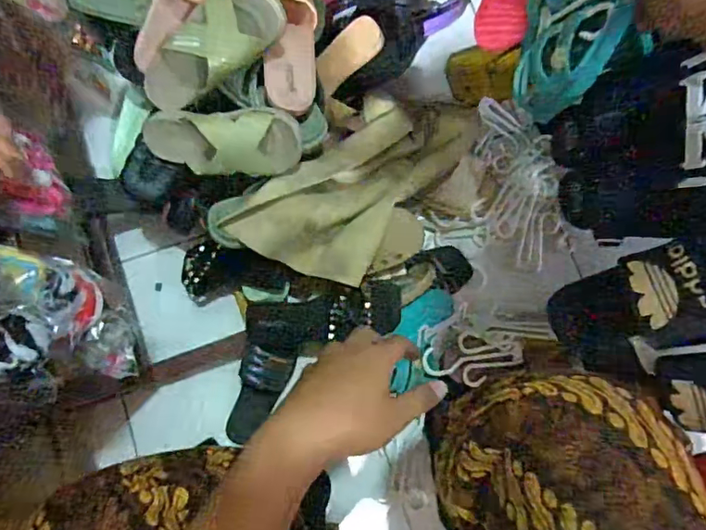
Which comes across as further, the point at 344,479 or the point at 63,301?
the point at 344,479

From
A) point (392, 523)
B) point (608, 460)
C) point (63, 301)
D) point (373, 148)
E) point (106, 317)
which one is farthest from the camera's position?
point (392, 523)

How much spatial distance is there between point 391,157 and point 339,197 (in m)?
0.108

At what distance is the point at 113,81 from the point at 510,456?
0.790 m

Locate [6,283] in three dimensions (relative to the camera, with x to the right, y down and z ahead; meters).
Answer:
(-0.302, 0.017, 0.445)

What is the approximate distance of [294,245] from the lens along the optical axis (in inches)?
28.08

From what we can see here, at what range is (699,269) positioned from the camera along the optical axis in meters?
0.483

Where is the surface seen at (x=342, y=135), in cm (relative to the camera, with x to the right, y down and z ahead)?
(-1.6, -18.9, 76.3)

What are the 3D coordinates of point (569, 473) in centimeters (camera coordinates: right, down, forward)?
(13.5, 13.1, 33.9)

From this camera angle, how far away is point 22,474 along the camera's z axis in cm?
49.0

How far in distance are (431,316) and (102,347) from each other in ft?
1.535

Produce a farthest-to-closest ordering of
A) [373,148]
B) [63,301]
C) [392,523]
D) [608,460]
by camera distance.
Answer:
[392,523] → [373,148] → [63,301] → [608,460]

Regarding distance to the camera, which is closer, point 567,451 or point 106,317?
point 567,451

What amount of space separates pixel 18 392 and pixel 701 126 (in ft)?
2.088

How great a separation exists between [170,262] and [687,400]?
76.8 cm

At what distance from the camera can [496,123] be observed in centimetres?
89.0

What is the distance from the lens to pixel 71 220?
0.673 metres

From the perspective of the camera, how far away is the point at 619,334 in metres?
0.549

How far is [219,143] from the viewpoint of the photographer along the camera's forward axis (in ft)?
2.119

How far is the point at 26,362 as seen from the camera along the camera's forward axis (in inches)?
17.82

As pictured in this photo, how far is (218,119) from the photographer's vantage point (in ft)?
2.097

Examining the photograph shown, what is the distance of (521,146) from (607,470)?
2.148ft

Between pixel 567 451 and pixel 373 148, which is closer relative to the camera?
pixel 567 451
